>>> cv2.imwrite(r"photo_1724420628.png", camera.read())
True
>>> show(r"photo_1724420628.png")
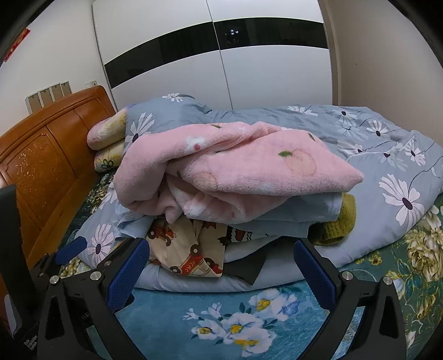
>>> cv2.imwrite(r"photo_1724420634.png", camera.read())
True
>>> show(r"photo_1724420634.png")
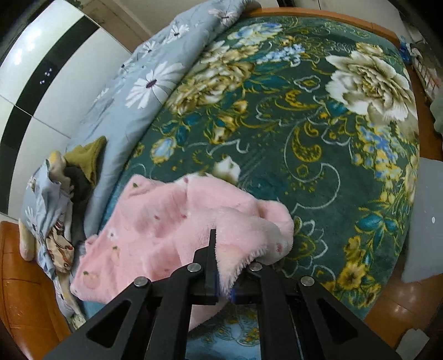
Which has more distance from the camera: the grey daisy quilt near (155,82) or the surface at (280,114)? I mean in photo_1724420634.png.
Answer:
The grey daisy quilt near (155,82)
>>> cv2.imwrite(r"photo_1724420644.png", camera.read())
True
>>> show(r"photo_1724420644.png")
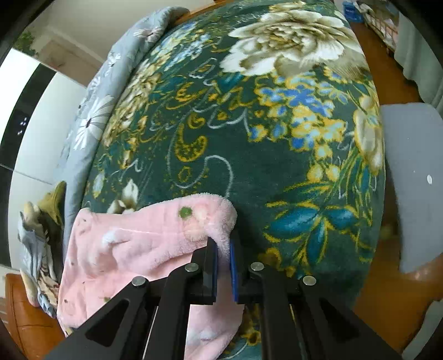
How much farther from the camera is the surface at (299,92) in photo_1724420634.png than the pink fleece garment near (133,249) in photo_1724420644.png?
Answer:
9.3 cm
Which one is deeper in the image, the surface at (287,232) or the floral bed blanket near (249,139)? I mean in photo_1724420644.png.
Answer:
The floral bed blanket near (249,139)
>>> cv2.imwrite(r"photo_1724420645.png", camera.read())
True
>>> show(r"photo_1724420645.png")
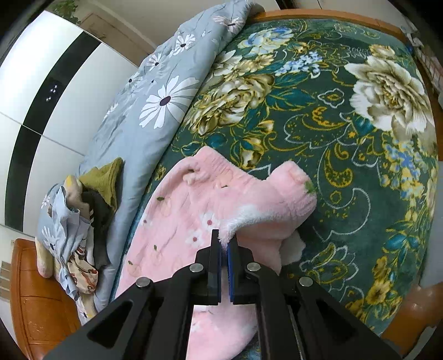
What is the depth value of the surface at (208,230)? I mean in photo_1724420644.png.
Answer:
Approx. 11.5 cm
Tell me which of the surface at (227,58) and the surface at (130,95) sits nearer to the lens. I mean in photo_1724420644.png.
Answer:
The surface at (227,58)
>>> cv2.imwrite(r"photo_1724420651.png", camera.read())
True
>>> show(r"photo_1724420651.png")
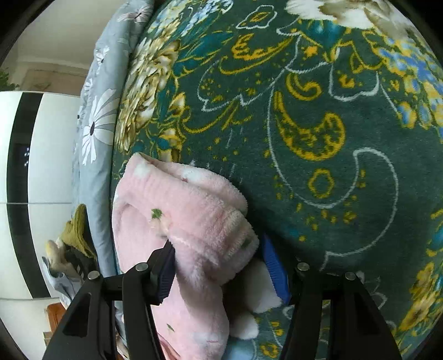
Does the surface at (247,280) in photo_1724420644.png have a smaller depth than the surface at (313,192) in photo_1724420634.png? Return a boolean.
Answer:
True
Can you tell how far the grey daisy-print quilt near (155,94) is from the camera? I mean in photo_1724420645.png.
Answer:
Approx. 46.6 cm
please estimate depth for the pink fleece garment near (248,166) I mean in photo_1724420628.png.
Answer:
Approx. 20.1 cm
